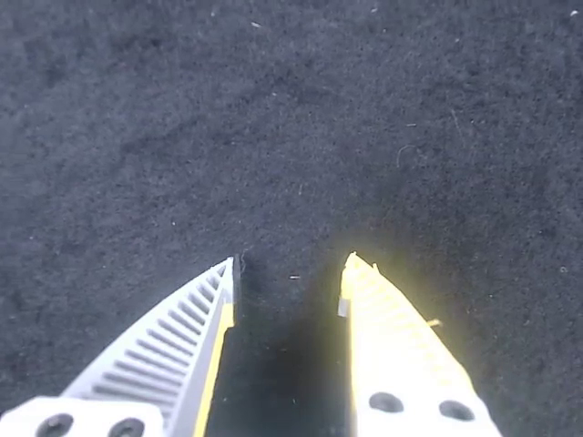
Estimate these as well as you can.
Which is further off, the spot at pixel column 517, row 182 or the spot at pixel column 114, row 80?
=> the spot at pixel column 517, row 182
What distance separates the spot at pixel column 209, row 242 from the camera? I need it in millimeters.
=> 121 millimeters
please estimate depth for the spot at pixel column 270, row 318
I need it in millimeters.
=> 127 millimeters
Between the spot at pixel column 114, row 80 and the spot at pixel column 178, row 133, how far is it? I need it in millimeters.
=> 21 millimeters
